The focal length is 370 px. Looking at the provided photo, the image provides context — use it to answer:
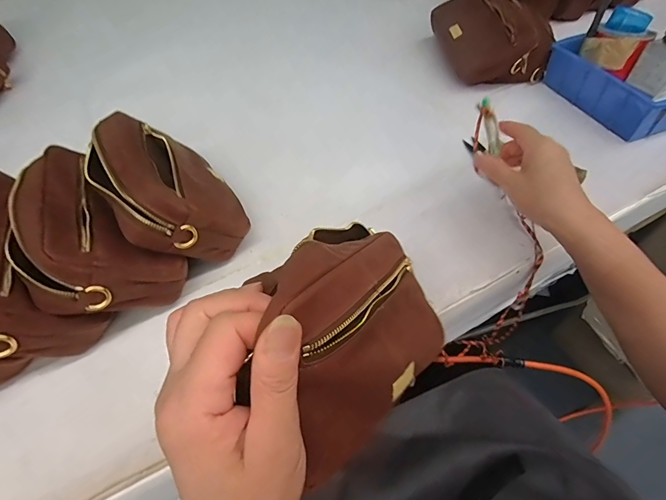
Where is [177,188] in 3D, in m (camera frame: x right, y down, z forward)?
(-0.155, -0.062, 0.381)

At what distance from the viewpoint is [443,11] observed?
0.64 metres

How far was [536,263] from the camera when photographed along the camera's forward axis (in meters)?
0.40

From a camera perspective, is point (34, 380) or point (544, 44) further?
point (544, 44)

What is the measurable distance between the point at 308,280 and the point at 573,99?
58.8 centimetres

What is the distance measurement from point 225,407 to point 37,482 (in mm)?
275

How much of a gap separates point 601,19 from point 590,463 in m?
0.60

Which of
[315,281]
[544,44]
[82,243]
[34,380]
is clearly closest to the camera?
[315,281]

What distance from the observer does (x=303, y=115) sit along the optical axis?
0.61 meters

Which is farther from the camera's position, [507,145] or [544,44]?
[544,44]

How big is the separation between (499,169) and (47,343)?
1.493 feet

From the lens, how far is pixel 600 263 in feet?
1.07

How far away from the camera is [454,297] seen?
0.38 m

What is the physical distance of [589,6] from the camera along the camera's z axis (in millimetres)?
719

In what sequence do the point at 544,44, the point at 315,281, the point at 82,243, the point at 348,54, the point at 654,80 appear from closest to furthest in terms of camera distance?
the point at 315,281, the point at 82,243, the point at 654,80, the point at 544,44, the point at 348,54

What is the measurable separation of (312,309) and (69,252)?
10.28 inches

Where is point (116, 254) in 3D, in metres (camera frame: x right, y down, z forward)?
(-0.198, 0.004, 0.351)

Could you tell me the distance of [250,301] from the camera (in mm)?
190

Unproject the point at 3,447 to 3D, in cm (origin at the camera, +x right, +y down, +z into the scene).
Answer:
(-28.5, 17.1, 33.9)

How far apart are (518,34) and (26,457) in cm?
77.8

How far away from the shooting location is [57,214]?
1.181 feet

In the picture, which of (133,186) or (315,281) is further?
(133,186)

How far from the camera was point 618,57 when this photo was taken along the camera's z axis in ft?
1.70
